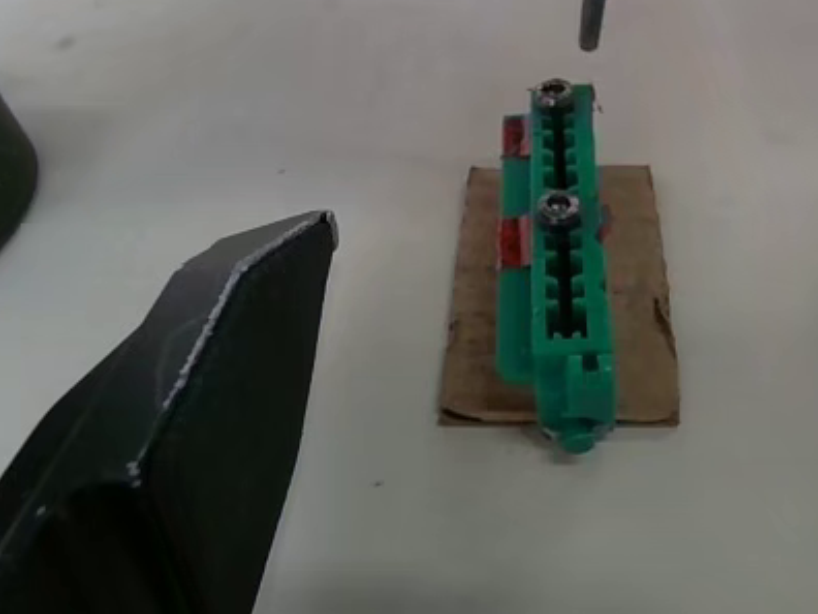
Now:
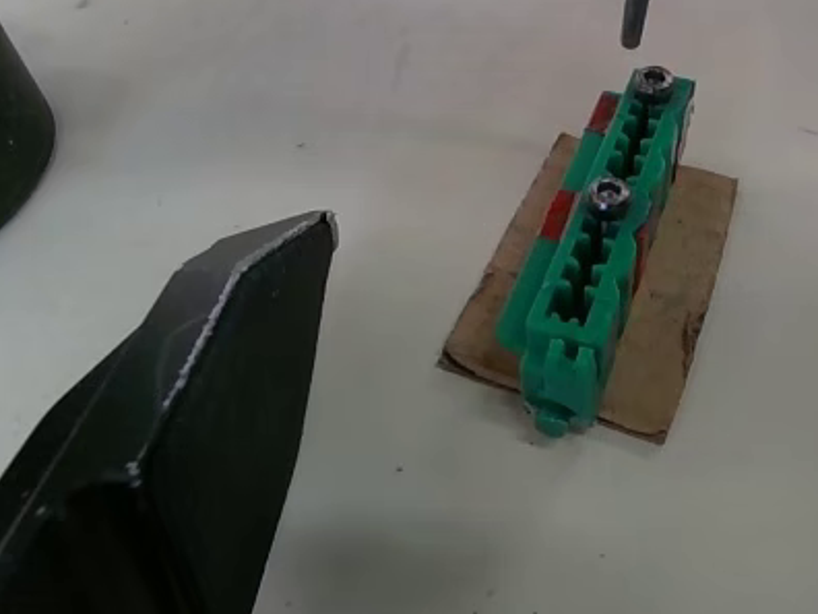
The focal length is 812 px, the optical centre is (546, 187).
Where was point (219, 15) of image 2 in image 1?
[198, 49]
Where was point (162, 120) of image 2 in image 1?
[142, 154]
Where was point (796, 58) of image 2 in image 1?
[762, 69]
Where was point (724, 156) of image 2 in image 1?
[686, 158]
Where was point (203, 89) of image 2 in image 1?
[182, 122]
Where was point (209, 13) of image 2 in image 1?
[187, 48]
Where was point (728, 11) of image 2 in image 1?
[694, 25]
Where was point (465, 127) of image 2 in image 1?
[440, 148]
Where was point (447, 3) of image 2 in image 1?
[420, 29]
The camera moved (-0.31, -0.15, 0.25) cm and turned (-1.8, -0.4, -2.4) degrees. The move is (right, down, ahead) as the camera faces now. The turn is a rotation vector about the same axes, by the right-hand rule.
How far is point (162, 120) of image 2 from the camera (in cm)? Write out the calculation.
Same point in image 1: (142, 154)
Lens distortion: small
Without the rotation = (142, 154) rotated by (1.8, 0.4, 2.4) degrees = (150, 112)
Parallax in x = 150 - 162 = -12 px
Pixels from centre = 150 - 546 = -396 px
Depth = (focal length * move right - pixels from centre * move ahead) / parallax = (812 * (-0.31) - (-396) * 0.25) / (-12) = (-251.72 - (-99)) / (-12) = -152.72 / (-12) = 12.7 cm
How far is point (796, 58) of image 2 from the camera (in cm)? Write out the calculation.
Same point in image 1: (762, 69)
Lens distortion: small
Without the rotation = (762, 69) rotated by (1.8, 0.4, 2.4) degrees = (774, 52)
Parallax in x = 774 - 796 = -22 px
Pixels from centre = 774 - 546 = 228 px
Depth = (focal length * move right - pixels from centre * move ahead) / parallax = (812 * (-0.31) - 228 * 0.25) / (-22) = (-251.72 - 57) / (-22) = -308.72 / (-22) = 14.0 cm
